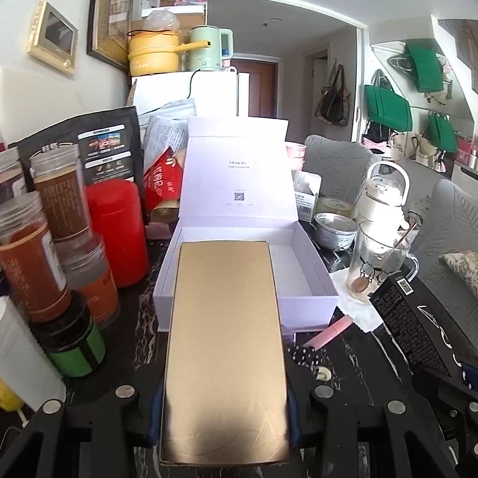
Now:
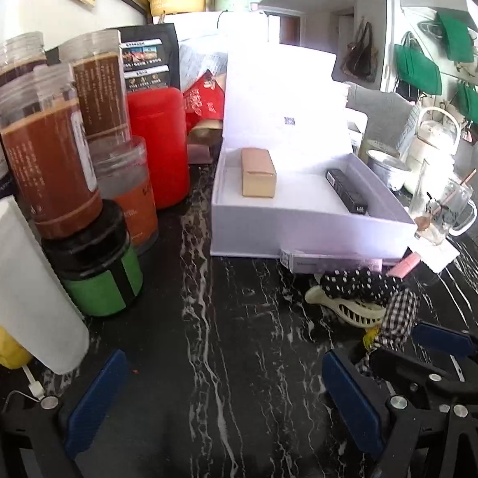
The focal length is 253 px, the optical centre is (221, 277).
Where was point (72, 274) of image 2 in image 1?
[53, 349]
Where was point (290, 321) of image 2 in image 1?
hidden
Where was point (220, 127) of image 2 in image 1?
[177, 206]
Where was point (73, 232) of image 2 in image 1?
[51, 319]
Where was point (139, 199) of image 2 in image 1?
[100, 288]
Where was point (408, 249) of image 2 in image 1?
[339, 313]
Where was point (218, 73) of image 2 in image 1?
[181, 147]
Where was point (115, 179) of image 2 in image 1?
[80, 274]
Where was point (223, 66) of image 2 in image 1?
[185, 140]
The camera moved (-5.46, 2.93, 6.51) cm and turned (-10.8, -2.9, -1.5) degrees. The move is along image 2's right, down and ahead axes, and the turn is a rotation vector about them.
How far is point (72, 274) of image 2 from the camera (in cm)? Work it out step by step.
Same point in image 1: (53, 349)
Lens distortion: too large to triangulate
Estimated depth: about 16.3 cm
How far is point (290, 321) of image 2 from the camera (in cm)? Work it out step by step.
Same point in image 1: hidden, so can't triangulate
Estimated depth: about 20.3 cm
